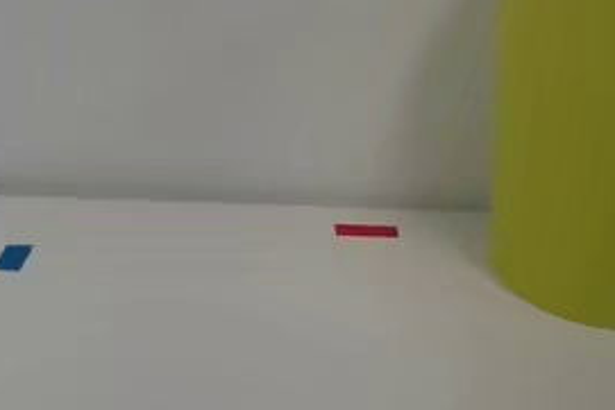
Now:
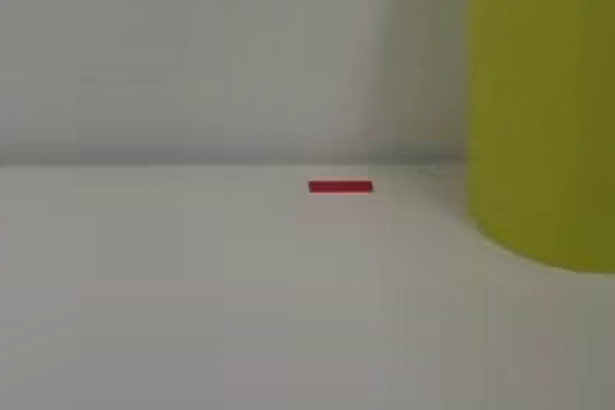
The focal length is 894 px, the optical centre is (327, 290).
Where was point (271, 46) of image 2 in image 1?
[305, 92]
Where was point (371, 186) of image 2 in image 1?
[396, 232]
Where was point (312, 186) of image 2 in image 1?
[338, 230]
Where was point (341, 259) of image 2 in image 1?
[362, 304]
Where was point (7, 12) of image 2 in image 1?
[54, 49]
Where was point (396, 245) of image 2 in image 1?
[416, 293]
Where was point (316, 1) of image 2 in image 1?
[351, 51]
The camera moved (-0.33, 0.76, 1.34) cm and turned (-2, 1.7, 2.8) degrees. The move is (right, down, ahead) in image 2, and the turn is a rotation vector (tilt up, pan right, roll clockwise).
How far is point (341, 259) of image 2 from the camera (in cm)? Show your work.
In image 1: (362, 304)
Lens distortion: small
Without the rotation = (362, 304) rotated by (2, -1.7, -2.8) degrees = (335, 272)
Disparity in y = 272 - 259 = 13 px
Pixels from centre = 272 - 290 = -18 px
Depth = (focal length · move down - pixels from centre · move ahead) / disparity = (894 · 0.76 - (-18) · 1.34) / 13 = (679.44 - (-24.12)) / 13 = 703.56 / 13 = 54.1 cm
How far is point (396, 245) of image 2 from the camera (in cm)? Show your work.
In image 1: (416, 293)
Lens distortion: small
Without the rotation = (416, 293) rotated by (2, -1.7, -2.8) degrees = (389, 258)
Disparity in y = 258 - 245 = 13 px
Pixels from centre = 258 - 290 = -32 px
Depth = (focal length · move down - pixels from centre · move ahead) / disparity = (894 · 0.76 - (-32) · 1.34) / 13 = (679.44 - (-42.88)) / 13 = 722.32 / 13 = 55.6 cm
